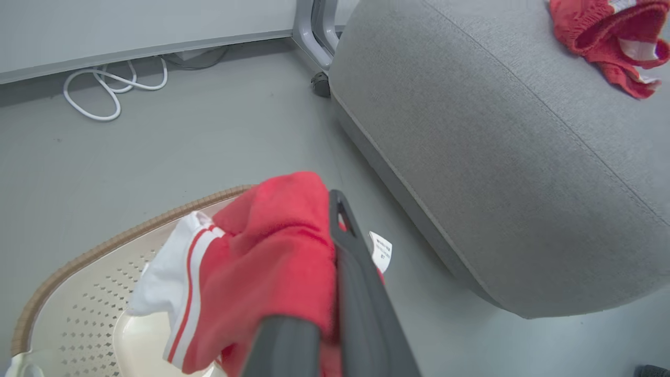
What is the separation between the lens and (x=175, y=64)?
0.585 metres

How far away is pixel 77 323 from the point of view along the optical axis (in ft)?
0.830

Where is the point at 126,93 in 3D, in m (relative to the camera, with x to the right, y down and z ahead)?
(-0.434, -0.182, 0.514)

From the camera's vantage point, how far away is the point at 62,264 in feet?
1.130

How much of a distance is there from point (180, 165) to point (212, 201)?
9.06 inches

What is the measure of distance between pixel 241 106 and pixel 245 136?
8.9cm

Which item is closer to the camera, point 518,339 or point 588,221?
point 588,221

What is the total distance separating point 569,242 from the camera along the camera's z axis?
262 mm

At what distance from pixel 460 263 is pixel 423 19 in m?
0.356

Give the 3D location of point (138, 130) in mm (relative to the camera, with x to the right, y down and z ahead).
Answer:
(-381, -99, 482)

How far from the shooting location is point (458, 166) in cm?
33.7

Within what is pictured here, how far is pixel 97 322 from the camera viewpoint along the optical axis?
11.12 inches

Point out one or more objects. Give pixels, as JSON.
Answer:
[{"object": "small white tag", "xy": [380, 251]}]

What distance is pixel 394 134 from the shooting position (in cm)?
41.1

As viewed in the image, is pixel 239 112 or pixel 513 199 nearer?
pixel 513 199

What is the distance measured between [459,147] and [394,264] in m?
0.257

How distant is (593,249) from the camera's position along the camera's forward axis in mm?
249

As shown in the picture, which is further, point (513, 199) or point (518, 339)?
point (518, 339)
